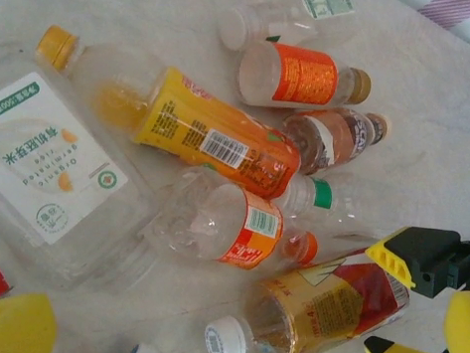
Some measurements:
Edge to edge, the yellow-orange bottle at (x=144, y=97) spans 2.2 in.
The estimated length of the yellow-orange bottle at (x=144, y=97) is 7.8 in.
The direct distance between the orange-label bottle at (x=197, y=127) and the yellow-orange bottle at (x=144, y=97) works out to 1.6 in.
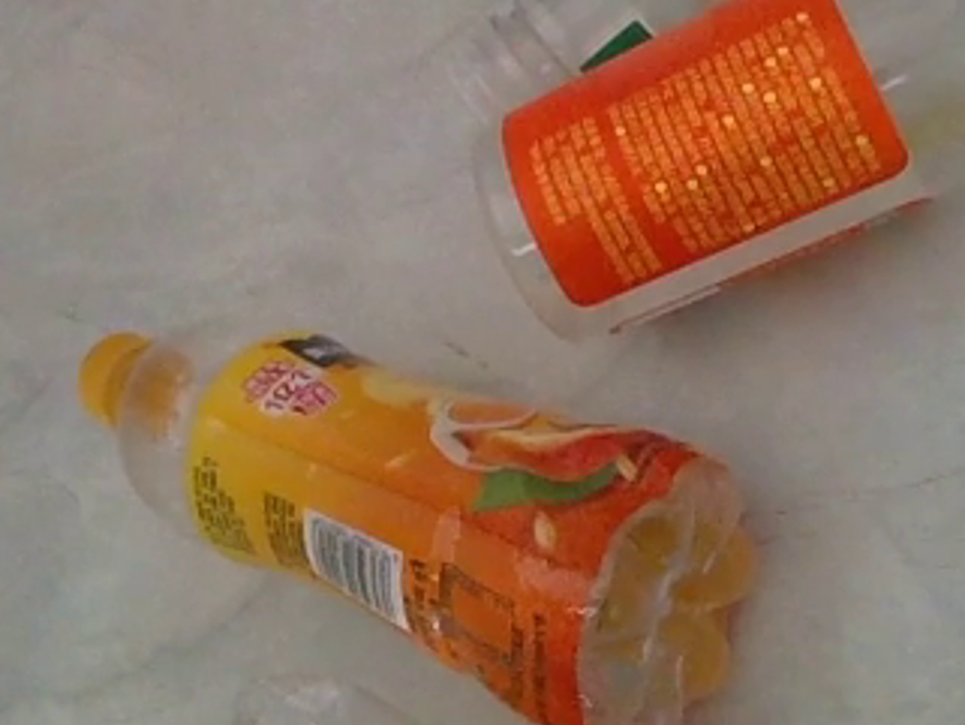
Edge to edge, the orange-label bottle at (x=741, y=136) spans 2.1 in.
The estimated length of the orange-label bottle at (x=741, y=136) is 2.9 in.
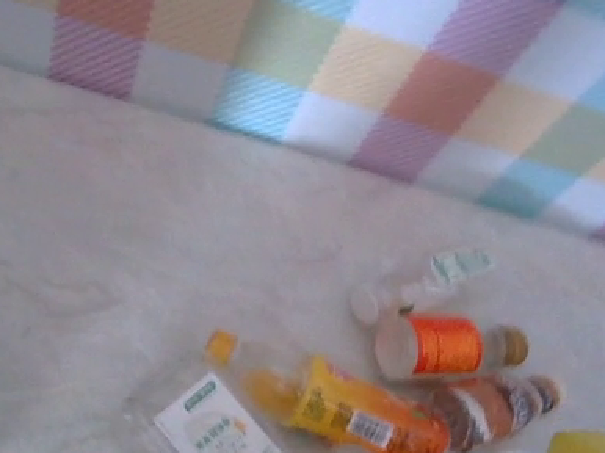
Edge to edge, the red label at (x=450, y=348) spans 1.9 in.
